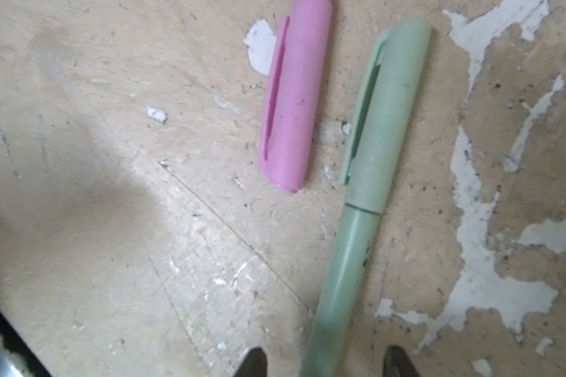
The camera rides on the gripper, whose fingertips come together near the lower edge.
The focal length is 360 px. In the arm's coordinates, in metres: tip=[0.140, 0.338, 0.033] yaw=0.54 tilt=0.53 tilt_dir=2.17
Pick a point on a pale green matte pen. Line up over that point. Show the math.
Pale green matte pen: pixel (344, 280)
Spot straight below the gripper: (325, 347)
Offset right in the image ≈ 0.006 m
Offset up in the image ≈ 0.020 m
Image right, in the arm's axes = (cos(yaw), sin(yaw)) = (cos(0.54), sin(0.54)) = (0.858, 0.514)
Image up, in the arm's axes = (-sin(yaw), cos(yaw)) = (-0.514, 0.858)
Move = offset right × image right + offset up × image up = 0.006 × (0.858, 0.514) + 0.020 × (-0.514, 0.858) = (-0.005, 0.020) m
Target = tip + move = (0.140, 0.338) + (-0.005, 0.020) = (0.135, 0.358) m
Distance to move = √((-0.005)² + 0.020²) = 0.021 m
Already lined up (within 0.02 m)? 0.021 ≥ 0.02, so no
